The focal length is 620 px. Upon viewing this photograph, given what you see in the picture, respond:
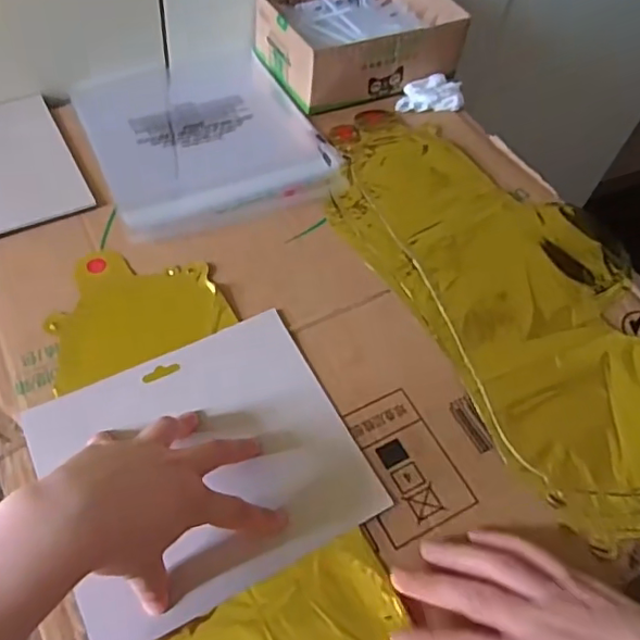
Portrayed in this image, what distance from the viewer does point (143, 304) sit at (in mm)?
467

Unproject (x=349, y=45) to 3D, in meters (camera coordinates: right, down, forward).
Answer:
(0.027, -0.260, 0.575)

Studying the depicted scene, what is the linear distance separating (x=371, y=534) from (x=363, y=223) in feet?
0.85

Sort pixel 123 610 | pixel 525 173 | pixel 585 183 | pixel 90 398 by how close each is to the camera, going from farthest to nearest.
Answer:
pixel 585 183 → pixel 525 173 → pixel 90 398 → pixel 123 610

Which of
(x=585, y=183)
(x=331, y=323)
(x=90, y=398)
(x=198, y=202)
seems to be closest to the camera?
(x=90, y=398)

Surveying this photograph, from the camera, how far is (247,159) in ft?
1.86

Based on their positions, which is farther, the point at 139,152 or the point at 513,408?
the point at 139,152

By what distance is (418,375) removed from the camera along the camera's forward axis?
463 millimetres

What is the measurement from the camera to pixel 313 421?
17.08 inches

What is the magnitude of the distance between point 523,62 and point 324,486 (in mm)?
1344

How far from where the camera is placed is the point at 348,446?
0.43 metres

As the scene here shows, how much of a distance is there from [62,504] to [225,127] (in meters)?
0.43

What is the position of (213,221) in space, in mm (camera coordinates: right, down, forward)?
(-92, -86, 523)

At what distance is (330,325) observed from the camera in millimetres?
473

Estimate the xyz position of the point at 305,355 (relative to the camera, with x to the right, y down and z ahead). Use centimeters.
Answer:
(-1.1, 2.5, 45.8)

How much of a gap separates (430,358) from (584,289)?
14.9cm

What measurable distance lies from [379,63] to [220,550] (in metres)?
0.47

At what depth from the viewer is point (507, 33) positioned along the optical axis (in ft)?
4.70

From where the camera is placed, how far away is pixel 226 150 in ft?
1.88

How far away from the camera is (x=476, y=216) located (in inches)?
21.53

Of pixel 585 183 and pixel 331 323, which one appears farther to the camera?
pixel 585 183

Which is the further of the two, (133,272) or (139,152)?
(139,152)

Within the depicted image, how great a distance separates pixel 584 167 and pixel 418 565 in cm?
131.9
